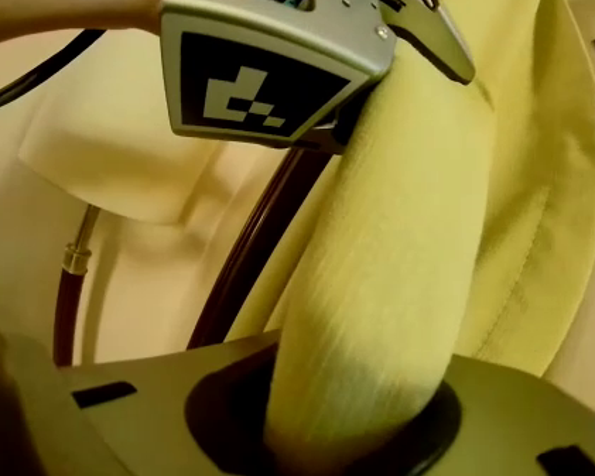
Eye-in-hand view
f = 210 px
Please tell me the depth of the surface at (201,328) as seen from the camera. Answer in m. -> 0.23
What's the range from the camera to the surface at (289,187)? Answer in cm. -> 22
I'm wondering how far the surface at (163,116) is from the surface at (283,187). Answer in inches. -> 12
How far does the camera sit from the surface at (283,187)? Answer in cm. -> 22
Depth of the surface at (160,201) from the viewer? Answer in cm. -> 42
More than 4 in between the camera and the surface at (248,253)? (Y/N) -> Y
